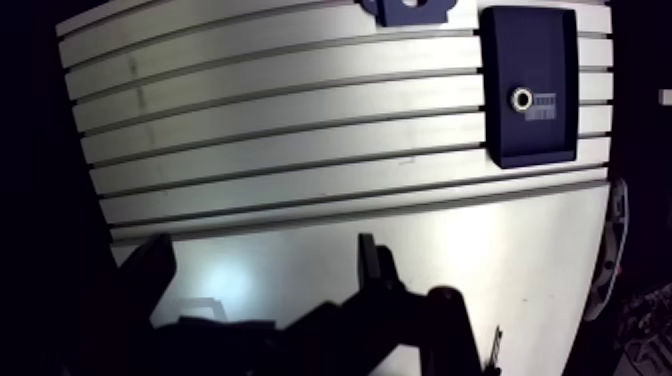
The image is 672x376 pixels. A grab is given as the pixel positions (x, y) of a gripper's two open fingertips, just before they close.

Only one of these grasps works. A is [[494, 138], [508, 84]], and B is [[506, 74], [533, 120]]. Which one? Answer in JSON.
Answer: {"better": "B", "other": "slips"}

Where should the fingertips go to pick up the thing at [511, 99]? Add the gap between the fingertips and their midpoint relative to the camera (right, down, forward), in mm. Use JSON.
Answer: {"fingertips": [[514, 120], [523, 77]], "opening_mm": 60, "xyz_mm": [246, -130, 450]}

